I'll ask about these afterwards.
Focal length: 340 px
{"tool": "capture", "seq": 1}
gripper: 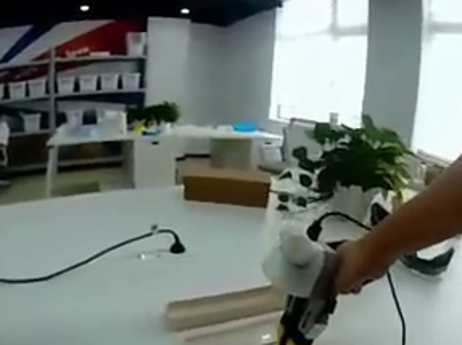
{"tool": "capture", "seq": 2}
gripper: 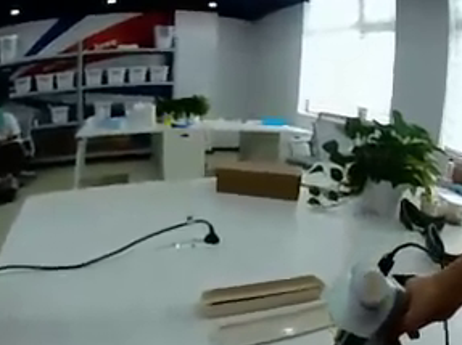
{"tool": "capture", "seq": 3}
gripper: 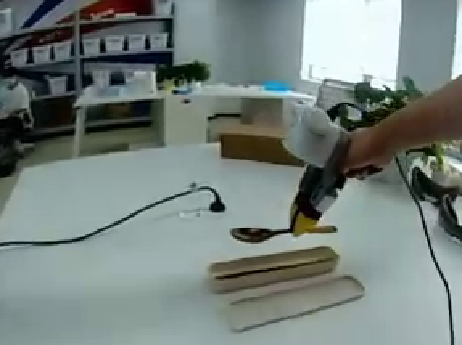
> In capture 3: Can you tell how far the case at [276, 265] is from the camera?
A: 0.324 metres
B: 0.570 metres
B
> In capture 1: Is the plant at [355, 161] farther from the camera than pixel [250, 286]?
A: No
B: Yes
B
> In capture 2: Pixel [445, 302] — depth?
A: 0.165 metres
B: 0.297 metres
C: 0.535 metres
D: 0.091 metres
B
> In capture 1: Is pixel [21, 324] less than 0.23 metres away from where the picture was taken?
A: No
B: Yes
A
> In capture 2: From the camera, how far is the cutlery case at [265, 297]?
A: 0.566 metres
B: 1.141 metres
A
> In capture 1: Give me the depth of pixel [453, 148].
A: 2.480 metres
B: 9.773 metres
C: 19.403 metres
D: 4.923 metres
A
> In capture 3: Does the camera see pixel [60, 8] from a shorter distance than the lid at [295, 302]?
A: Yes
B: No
B
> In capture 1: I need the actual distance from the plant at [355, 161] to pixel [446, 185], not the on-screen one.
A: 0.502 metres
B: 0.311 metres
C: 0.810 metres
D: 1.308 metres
C
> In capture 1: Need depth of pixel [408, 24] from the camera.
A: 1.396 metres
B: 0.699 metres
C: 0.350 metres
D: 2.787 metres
D
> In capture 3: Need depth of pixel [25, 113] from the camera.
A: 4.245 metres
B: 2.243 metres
A
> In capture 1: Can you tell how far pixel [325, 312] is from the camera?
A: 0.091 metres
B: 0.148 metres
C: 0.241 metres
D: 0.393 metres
D
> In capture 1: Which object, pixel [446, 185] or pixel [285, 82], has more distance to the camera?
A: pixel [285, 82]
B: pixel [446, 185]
A
